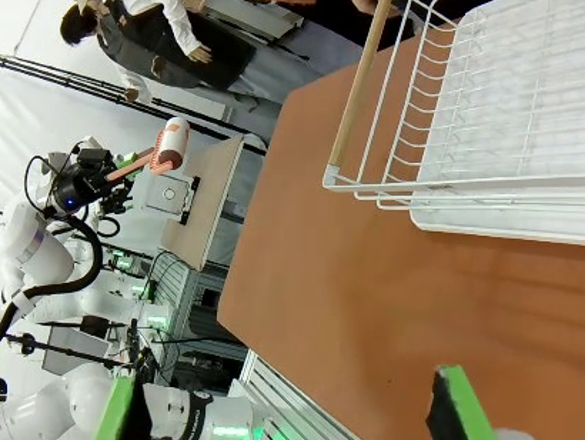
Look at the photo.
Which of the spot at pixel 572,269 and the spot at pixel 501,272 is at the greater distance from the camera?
spot at pixel 501,272
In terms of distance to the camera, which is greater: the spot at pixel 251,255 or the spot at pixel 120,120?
spot at pixel 120,120
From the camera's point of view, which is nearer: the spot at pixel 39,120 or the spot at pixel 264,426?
spot at pixel 264,426
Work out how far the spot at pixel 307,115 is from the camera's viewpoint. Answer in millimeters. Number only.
1132
